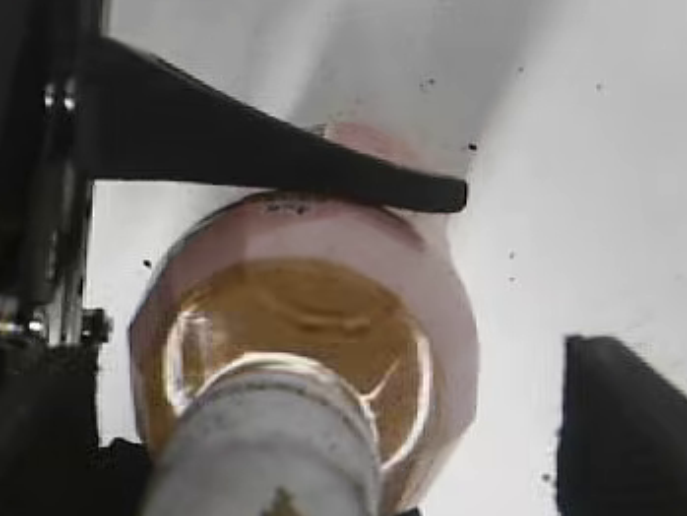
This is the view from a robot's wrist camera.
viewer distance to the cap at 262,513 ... 12.0 cm.
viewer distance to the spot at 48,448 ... 9.9 cm.
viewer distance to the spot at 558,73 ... 31.4 cm.
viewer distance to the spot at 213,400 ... 12.8 cm.
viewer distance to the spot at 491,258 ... 33.1 cm.
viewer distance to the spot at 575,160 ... 32.0 cm.
